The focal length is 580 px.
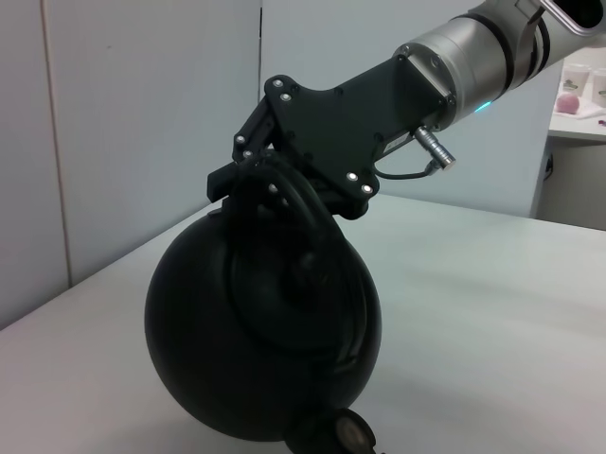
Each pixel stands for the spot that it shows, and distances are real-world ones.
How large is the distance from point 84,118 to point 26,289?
0.16 meters

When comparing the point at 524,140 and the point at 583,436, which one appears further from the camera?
the point at 524,140

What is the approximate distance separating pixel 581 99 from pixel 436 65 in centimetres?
191.8

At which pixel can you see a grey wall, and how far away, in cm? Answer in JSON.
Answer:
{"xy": [143, 124], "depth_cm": 59.7}

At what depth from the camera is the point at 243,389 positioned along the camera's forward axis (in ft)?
0.85

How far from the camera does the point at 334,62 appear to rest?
2.605ft

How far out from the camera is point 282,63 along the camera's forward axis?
819mm

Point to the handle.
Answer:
(301, 194)

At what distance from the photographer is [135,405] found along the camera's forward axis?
0.39 meters

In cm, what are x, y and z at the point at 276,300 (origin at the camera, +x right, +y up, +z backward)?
(-0.9, -3.3, -26.4)

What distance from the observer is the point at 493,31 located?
0.32m

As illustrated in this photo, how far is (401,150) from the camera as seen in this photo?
808 mm

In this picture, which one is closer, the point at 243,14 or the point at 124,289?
the point at 124,289

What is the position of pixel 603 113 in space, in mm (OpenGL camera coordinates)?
(998, 376, -1896)

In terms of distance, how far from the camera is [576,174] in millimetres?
1925

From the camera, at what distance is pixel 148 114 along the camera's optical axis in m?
0.60

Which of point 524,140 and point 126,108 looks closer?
point 126,108

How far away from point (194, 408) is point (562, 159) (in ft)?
6.25

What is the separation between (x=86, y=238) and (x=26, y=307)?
84 millimetres
